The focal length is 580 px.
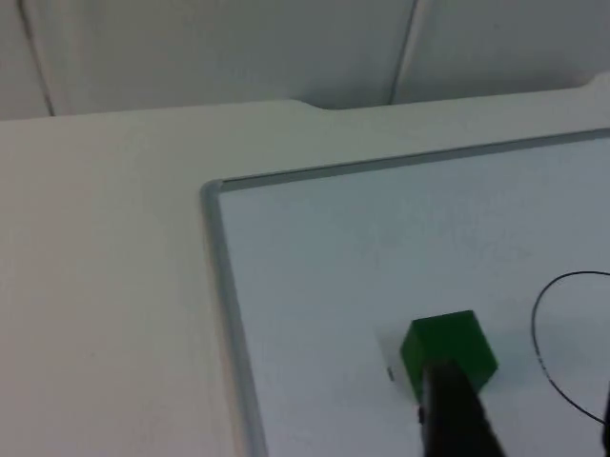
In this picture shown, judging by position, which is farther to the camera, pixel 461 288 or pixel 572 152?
pixel 572 152

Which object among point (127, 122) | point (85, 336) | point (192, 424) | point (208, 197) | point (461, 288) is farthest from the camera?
point (127, 122)

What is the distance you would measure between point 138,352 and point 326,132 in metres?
0.317

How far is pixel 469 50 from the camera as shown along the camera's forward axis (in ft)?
2.357

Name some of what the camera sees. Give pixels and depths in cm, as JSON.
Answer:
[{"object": "green cube", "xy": [449, 352], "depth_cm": 41.8}]

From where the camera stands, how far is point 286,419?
433 mm

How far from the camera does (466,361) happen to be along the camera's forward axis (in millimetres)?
415

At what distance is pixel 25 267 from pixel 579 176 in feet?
1.807

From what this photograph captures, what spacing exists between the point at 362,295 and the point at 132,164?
0.886 feet

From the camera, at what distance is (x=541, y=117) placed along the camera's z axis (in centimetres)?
69.1

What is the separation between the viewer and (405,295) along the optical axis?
511 millimetres

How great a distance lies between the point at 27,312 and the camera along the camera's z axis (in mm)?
473

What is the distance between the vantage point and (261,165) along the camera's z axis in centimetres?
60.4

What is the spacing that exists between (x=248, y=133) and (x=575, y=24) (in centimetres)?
42.6

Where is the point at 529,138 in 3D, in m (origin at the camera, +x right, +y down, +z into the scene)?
(0.246, -0.112, 0.658)

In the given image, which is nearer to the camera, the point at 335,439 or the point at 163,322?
the point at 335,439

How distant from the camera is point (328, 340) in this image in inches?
18.80

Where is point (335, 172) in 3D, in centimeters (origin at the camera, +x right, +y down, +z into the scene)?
(2.7, -6.8, 60.3)
